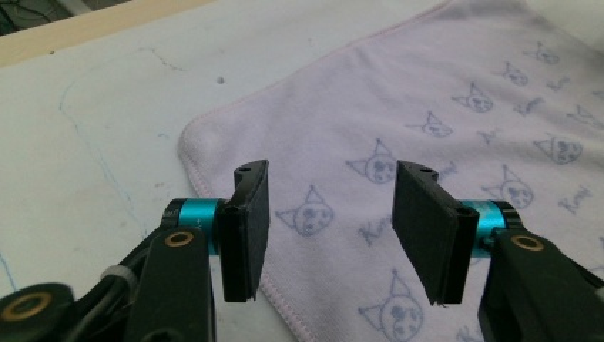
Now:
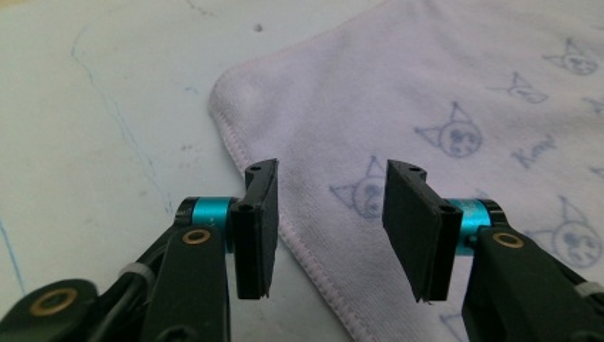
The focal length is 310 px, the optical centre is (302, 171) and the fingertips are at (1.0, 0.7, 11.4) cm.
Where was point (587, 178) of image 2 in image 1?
[480, 195]
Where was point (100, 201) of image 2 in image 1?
[86, 232]
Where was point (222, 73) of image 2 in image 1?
[189, 121]
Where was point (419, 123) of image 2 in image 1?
[349, 157]
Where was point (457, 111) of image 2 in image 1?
[380, 146]
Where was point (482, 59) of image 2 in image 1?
[403, 101]
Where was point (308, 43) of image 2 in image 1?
[261, 93]
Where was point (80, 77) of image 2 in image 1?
[67, 128]
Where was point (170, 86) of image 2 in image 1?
[145, 133]
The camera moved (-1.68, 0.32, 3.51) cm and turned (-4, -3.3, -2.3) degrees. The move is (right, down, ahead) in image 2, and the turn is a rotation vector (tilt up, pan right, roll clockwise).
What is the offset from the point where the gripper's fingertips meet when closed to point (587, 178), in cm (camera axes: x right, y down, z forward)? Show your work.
In image 1: (480, 195)
Lens distortion: small
Without the rotation = (480, 195) rotated by (4, 3.3, 2.3) degrees = (503, 181)
Disparity in x = 503 - 587 = -84 px
Pixels from centre = 503 - 302 = 201 px
Depth = (focal length · move right - pixels from centre · move ahead) / disparity = (310 · (-1.68) - 201 · 3.51) / (-84) = (-520.8 - 705.51) / (-84) = -1226.31 / (-84) = 14.6 cm
Right of the camera ≈ 13.6 cm
Down from the camera ≈ 0.4 cm
Offset = (right, down, depth) - fingertips = (13.6, 0.4, 14.6) - (1.0, 0.7, 11.4) = (12.6, -0.3, 3.2) cm
Between the fingers? no
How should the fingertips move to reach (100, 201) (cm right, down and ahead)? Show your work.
In image 1: (86, 232)
Lens distortion: small, but the point shifts too little to triangulate reliably
Depth ≈ 12.2 cm
Right of the camera = (x - centre x) · depth / focal length = (100 - 302) · 12.2 / 310 = -7.9 cm
Down from the camera = (y - centre y) · depth / focal length = (201 - 171) · 12.2 / 310 = 1.2 cm
Offset = (right, down, depth) - fingertips = (-7.9, 1.2, 12.2) - (1.0, 0.7, 11.4) = (-8.9, 0.5, 0.8) cm
Between the fingers? no
